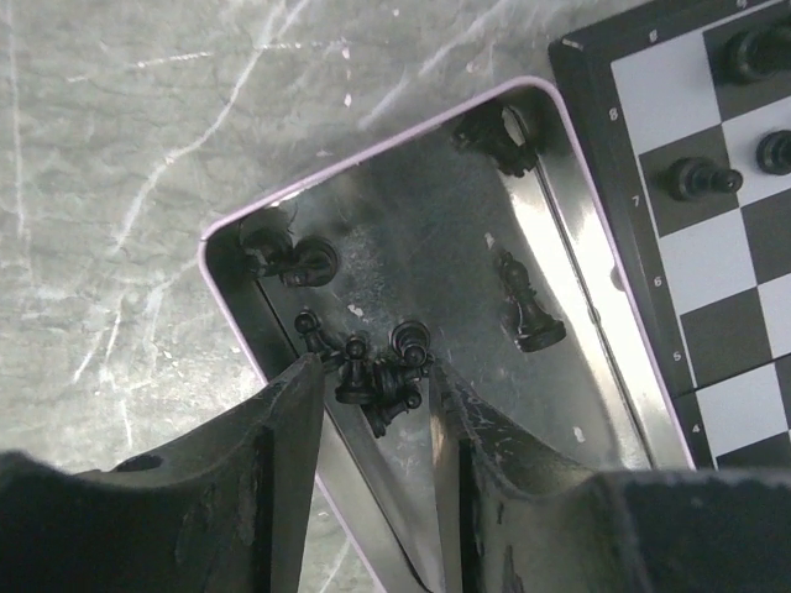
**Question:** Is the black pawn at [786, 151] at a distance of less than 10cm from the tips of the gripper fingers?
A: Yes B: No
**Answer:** B

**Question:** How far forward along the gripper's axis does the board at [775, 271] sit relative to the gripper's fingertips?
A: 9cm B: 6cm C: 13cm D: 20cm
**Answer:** B

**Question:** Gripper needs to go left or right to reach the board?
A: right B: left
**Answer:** A

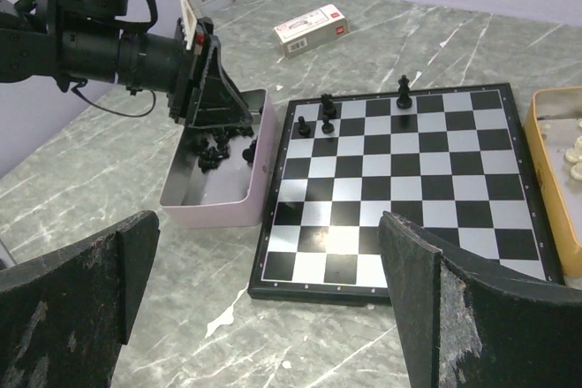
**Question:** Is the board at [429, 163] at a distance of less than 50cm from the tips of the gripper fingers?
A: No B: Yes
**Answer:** B

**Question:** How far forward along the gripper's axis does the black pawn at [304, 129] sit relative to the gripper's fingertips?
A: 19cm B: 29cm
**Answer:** B

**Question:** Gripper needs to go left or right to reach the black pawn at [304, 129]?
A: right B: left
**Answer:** A

